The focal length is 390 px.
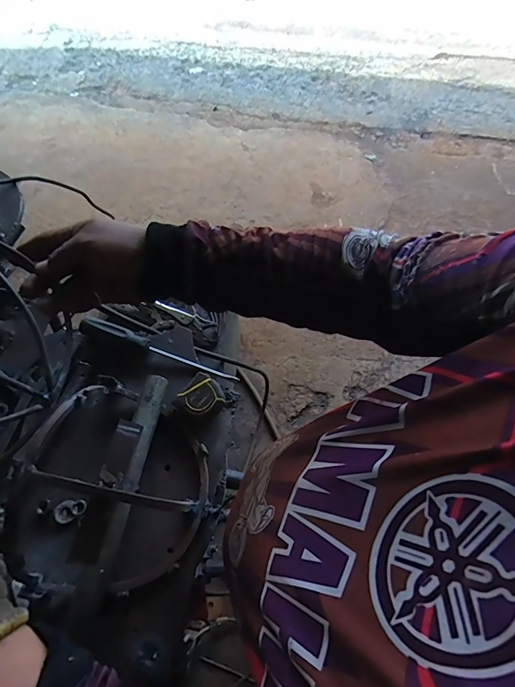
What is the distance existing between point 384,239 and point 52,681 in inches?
16.24

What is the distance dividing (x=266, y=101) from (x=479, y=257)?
2.46 meters

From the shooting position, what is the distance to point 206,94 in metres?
2.34

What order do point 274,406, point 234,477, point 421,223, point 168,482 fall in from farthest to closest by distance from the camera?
point 421,223, point 274,406, point 234,477, point 168,482

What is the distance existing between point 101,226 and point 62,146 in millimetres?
2071

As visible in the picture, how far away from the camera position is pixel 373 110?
7.339 ft

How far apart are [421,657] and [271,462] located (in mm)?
209

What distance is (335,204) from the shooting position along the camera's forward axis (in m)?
1.83

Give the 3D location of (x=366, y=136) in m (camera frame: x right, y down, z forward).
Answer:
(0.612, -1.158, 2.162)

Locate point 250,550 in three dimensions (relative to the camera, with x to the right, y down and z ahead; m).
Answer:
(-0.006, 0.174, 0.324)

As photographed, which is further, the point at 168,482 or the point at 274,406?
the point at 274,406

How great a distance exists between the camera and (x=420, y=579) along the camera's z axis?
19.7 cm

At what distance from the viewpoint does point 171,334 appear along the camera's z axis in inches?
23.09

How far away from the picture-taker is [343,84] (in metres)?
2.39

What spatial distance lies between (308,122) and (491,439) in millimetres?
2384

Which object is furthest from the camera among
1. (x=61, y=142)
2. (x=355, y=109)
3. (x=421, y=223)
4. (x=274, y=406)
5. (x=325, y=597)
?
(x=355, y=109)

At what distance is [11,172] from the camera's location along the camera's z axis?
1.93 m

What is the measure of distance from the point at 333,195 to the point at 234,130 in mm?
784

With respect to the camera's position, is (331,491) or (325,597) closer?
(325,597)

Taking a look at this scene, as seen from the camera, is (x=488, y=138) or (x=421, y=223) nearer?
(x=421, y=223)

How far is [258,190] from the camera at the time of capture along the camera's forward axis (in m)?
1.90

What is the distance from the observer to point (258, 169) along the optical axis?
1.98 m

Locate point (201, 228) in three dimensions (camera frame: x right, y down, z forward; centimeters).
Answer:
(-5.1, -10.6, 35.4)
